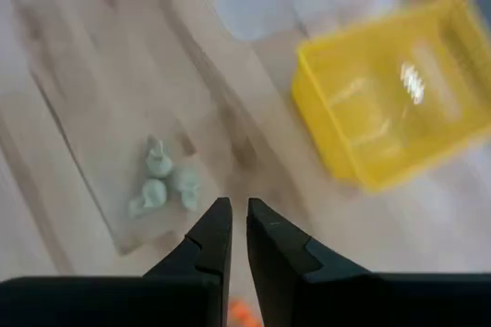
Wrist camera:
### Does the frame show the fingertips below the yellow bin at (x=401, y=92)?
yes

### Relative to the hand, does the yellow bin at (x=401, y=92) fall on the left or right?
right

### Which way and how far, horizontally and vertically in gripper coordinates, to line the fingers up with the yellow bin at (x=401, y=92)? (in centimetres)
right 16.0 centimetres, then up 2.1 centimetres

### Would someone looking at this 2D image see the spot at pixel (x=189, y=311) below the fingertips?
yes

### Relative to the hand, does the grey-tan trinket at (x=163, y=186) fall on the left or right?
left

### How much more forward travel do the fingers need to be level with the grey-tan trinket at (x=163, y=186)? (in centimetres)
around 10.5 centimetres

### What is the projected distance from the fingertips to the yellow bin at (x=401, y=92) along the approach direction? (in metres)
around 0.183 metres

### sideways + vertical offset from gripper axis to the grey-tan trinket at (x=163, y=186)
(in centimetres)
left 4.8 centimetres, then down 3.6 centimetres

